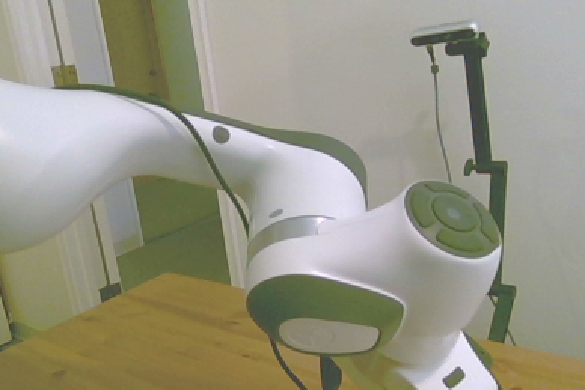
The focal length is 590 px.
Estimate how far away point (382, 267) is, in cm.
39.5
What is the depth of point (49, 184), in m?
0.347
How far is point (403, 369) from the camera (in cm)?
47.1
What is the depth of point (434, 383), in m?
0.472
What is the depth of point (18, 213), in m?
0.343
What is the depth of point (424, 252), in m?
0.383
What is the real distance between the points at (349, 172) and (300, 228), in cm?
8.0
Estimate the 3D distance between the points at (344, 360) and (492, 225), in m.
0.236
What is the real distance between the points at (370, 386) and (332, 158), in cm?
22.9
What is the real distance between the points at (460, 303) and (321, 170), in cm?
14.1
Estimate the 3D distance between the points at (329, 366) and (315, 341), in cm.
22.0
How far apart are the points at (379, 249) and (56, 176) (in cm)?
21.0
